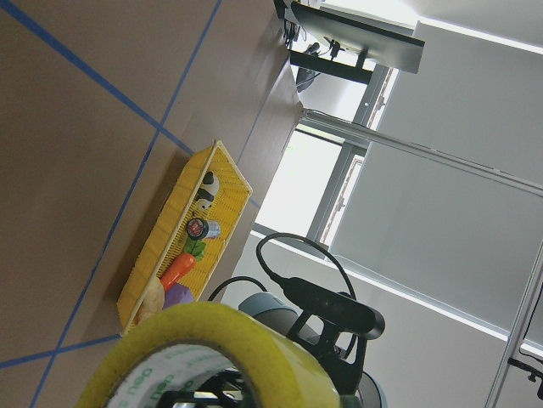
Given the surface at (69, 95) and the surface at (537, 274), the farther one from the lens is the surface at (537, 274).
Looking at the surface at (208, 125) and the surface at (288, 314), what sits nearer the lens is the surface at (288, 314).
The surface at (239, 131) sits 98 centimetres from the camera.
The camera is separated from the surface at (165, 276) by 85 centimetres.
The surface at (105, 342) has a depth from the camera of 77 centimetres.
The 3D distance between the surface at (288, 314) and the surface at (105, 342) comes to 49 centimetres.
